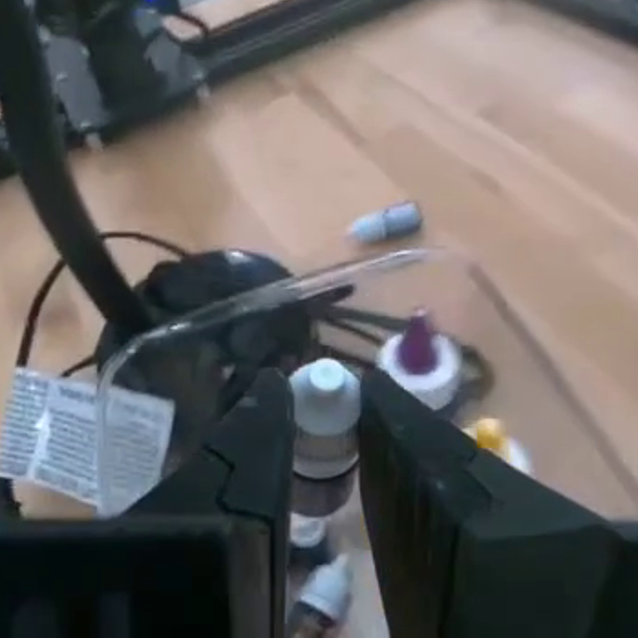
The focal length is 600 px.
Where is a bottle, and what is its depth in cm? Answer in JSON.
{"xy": [328, 388], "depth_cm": 10.3}
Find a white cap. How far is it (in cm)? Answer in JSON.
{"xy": [331, 580], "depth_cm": 24.8}
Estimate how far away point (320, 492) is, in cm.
11.3
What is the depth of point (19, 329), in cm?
40.3
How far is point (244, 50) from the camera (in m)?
0.56
